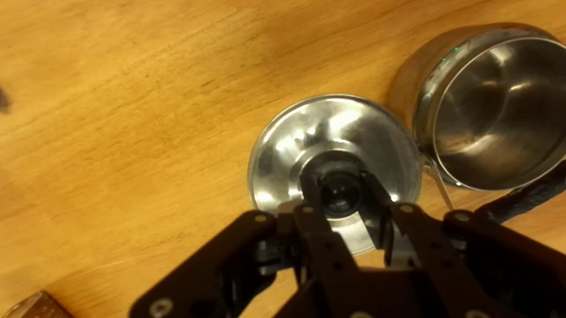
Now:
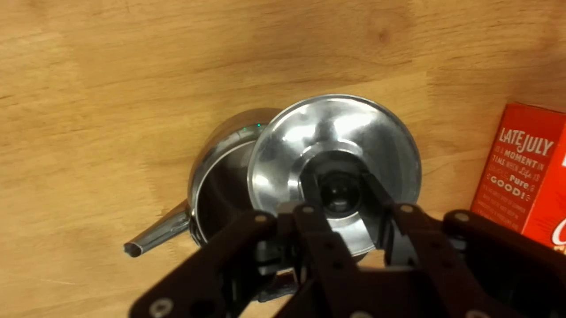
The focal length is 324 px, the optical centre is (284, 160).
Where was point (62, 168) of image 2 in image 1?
hidden
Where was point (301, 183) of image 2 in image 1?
moved
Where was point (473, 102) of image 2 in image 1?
out of view
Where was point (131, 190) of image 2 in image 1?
hidden
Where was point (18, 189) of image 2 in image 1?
[223, 169]
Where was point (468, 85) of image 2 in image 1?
out of view
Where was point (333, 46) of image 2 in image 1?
out of view
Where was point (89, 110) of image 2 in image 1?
[281, 79]
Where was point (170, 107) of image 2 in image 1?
[356, 58]
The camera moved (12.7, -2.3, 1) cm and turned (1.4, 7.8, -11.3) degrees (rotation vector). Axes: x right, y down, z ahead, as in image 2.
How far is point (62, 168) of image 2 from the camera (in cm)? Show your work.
Match in image 1: hidden, so can't triangulate
Estimated depth ≈ 26.6 cm
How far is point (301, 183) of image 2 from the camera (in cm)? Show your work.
Match in image 1: it moved, so can't triangulate
Estimated depth ≈ 15.8 cm
